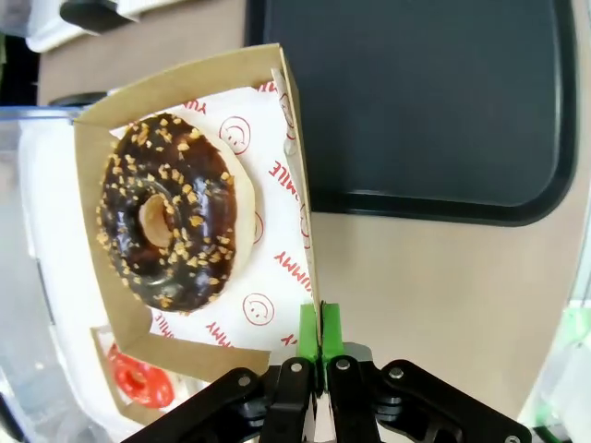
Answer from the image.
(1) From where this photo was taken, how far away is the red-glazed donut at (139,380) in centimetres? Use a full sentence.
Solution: From the viewpoint of this photo, the red-glazed donut at (139,380) is 32.2 cm away.
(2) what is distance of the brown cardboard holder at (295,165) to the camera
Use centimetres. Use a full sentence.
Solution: Measured from the camera, the brown cardboard holder at (295,165) is 13.1 cm away.
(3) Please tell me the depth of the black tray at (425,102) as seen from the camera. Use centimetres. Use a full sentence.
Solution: From the viewpoint of this photo, the black tray at (425,102) is 22.6 cm away.
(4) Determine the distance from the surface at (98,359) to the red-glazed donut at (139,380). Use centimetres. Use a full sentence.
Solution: The distance from the surface at (98,359) to the red-glazed donut at (139,380) is 10.4 cm.
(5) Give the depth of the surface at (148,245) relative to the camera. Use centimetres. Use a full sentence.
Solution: The distance from the camera to the surface at (148,245) is 14.2 cm.
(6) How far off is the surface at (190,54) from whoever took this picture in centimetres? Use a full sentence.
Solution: Seen from the camera, the surface at (190,54) lies at a depth of 25.8 cm.
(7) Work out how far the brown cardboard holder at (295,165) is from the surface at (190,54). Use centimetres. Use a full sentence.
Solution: The distance of the brown cardboard holder at (295,165) from the surface at (190,54) is about 20.2 cm.
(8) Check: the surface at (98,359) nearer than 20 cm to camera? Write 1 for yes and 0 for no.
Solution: 0
